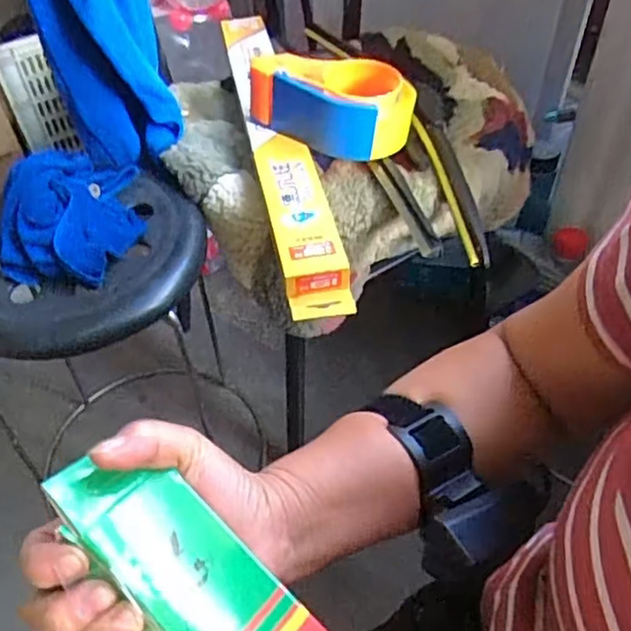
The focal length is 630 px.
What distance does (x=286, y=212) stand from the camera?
0.599 meters

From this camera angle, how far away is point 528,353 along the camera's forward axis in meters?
0.365

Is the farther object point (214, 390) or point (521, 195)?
point (214, 390)

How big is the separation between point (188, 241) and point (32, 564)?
0.444 metres

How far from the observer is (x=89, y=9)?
60.5cm

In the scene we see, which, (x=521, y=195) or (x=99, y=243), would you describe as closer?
(x=99, y=243)

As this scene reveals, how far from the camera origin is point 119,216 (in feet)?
2.135

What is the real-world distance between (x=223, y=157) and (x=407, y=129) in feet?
0.640

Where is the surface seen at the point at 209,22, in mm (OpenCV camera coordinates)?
(-154, -410, 932)

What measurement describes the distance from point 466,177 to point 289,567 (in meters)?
0.493

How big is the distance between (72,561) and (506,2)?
143.4 centimetres

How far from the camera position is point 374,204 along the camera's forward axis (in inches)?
25.32

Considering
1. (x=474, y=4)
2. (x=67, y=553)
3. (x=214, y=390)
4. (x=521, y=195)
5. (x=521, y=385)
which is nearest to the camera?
(x=67, y=553)

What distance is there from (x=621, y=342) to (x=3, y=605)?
37.17 inches

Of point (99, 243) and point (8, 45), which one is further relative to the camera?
point (8, 45)

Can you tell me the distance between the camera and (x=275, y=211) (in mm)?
597

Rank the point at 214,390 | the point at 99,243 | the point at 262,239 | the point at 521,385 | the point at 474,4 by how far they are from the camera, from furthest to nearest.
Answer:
the point at 474,4
the point at 214,390
the point at 262,239
the point at 99,243
the point at 521,385

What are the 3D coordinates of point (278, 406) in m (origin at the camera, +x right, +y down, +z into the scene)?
(-0.063, 0.151, 1.018)

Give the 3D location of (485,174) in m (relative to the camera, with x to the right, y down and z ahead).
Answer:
(0.174, -0.143, 0.690)

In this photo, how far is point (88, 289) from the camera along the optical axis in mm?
586

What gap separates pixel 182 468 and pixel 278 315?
433mm

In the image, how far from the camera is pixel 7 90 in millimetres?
1156

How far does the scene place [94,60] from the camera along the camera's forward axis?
651 mm
